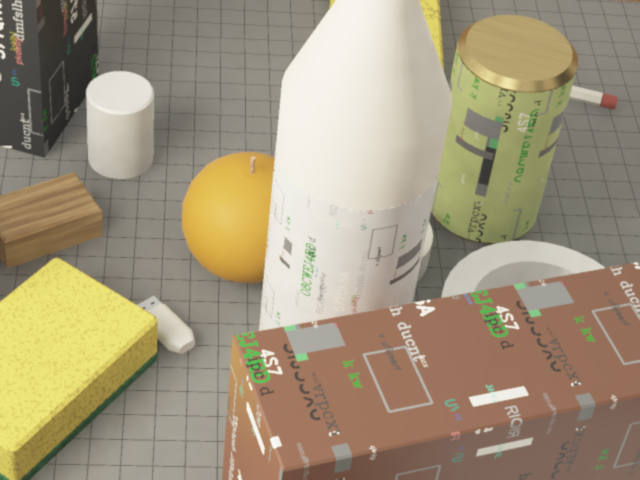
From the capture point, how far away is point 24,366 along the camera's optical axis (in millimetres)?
715

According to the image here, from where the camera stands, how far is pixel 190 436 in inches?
28.96

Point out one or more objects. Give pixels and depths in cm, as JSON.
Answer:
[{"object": "can", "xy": [502, 126], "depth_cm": 78.6}, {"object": "plug", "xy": [169, 327], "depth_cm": 77.2}]

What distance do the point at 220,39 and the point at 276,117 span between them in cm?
8.5

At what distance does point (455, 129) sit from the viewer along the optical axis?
808mm

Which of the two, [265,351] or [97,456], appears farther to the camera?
[97,456]

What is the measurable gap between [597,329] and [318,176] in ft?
0.535

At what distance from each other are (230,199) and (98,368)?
117 mm

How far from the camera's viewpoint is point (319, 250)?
0.668 m

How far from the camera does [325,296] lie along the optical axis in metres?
0.687

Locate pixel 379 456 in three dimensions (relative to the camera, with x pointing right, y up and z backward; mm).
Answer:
(20, -71, -481)

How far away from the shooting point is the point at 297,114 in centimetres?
62.9

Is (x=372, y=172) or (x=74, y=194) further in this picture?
(x=74, y=194)

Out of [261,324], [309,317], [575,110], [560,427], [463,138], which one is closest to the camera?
[560,427]

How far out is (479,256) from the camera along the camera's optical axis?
81.1cm

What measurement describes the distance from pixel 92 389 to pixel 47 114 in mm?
206

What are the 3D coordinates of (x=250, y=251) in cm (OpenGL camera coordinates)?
(-3.7, -0.6, -77.1)

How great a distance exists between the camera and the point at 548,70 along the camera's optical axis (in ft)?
2.546
